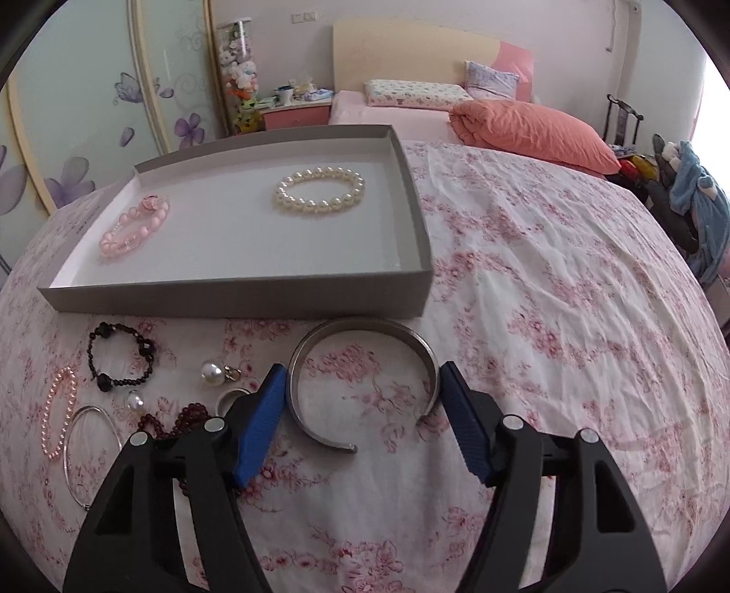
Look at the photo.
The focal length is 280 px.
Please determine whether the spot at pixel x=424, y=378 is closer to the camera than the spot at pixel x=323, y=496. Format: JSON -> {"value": false}
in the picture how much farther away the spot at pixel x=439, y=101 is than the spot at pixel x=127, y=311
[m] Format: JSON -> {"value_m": 1.152}
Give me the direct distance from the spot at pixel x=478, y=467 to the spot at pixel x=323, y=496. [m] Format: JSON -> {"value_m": 0.061}
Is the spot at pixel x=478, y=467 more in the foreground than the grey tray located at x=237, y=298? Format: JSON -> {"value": true}
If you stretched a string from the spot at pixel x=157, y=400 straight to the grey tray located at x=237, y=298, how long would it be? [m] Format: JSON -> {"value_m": 0.073}
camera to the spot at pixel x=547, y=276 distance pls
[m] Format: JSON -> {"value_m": 0.160}
